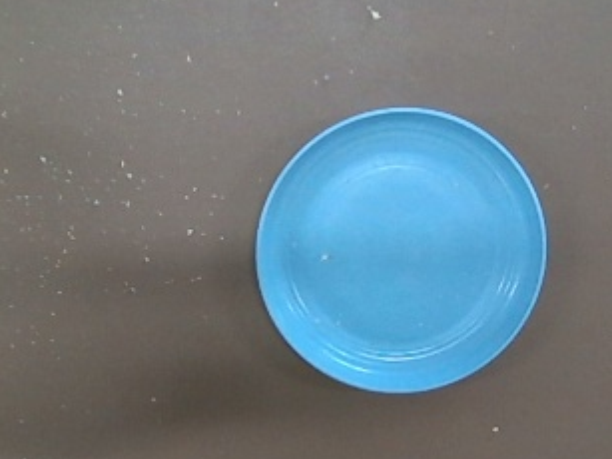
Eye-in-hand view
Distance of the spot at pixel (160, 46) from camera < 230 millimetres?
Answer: no
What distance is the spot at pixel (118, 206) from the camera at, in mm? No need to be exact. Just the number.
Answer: 540
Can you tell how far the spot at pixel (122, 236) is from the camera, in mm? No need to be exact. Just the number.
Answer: 543
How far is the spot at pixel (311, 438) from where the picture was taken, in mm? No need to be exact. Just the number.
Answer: 570
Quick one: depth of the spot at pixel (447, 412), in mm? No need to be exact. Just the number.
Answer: 569
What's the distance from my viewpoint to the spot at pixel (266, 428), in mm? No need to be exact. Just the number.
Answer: 568
